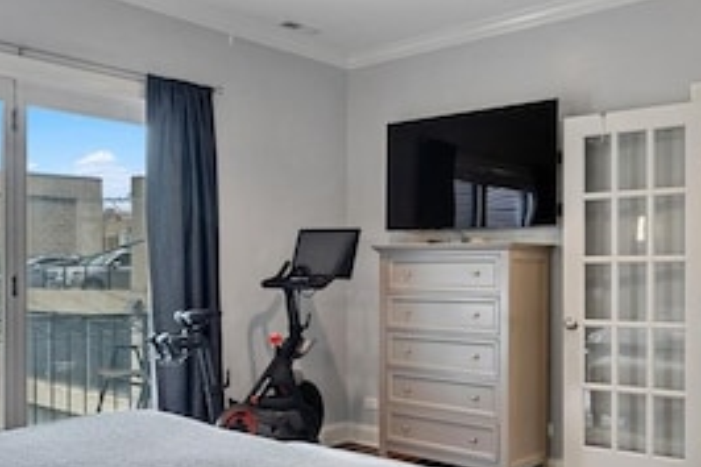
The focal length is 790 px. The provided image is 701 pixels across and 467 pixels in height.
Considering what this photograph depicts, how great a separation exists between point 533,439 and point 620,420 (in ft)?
1.62

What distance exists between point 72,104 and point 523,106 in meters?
2.48

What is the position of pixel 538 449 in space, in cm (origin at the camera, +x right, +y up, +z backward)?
(109, -125, -441)

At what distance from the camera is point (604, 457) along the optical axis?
13.7ft

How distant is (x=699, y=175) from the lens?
3899 mm

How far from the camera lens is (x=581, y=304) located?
4326 mm

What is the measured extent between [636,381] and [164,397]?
2567 mm

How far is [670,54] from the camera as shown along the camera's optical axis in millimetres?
4103

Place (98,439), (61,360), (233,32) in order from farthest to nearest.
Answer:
(233,32), (61,360), (98,439)

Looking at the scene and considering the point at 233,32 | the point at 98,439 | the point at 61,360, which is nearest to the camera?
the point at 98,439

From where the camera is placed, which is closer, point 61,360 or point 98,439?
point 98,439

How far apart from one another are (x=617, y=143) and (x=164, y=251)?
8.36ft

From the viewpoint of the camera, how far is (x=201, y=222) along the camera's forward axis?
4522 millimetres

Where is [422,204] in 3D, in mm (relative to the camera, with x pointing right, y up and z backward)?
(474, 174, -5044)

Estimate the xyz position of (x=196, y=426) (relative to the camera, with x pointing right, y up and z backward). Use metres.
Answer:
(-0.50, -0.63, -2.53)

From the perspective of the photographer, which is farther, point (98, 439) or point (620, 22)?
point (620, 22)

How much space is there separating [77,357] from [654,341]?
120 inches

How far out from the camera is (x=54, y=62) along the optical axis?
403 centimetres

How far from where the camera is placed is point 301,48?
208 inches

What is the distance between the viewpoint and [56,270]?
4067 mm

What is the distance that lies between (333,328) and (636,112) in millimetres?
2443

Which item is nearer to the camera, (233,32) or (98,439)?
(98,439)

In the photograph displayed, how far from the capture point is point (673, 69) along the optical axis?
409cm
